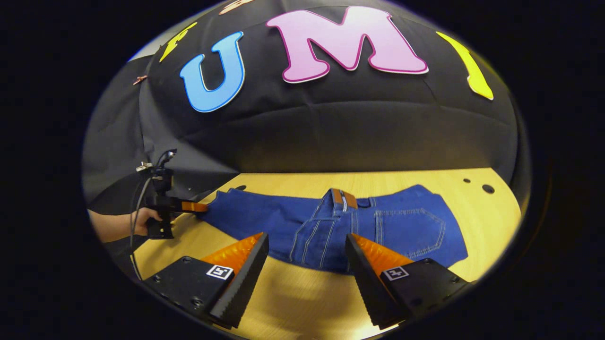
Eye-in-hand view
How far does the camera sit from the spot at pixel (324, 253)? Spell it out. Twenty-one centimetres.
Is the spot at pixel (204, 74) nearer to the camera than the spot at pixel (214, 262), or the other way round? The spot at pixel (214, 262).
Find the distance between the spot at pixel (374, 137) and the camera. Spell it out. Thirty-three centimetres.
So how far away from us is the spot at pixel (352, 133) in this picture? Spell it out. Thirty-four centimetres.
